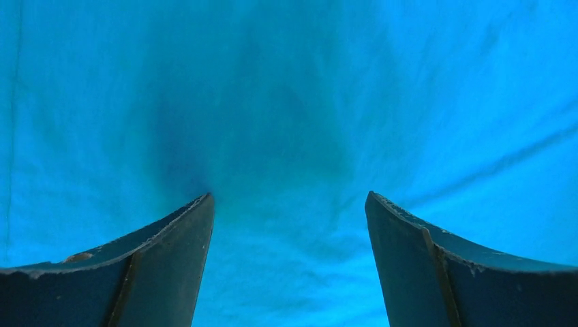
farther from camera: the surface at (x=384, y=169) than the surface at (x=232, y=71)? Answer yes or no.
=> yes
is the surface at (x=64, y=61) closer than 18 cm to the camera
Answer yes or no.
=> yes
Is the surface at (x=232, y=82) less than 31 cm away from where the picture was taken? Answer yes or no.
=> yes
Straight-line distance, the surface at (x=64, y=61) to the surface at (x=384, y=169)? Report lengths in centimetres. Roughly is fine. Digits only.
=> 16
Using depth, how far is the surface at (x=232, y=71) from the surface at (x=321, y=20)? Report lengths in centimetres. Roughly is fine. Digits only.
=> 5
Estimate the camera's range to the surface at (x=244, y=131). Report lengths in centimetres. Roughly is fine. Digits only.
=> 14
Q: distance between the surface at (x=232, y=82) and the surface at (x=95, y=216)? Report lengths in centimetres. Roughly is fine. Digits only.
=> 9
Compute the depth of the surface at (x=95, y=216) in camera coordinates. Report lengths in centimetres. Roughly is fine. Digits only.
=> 14
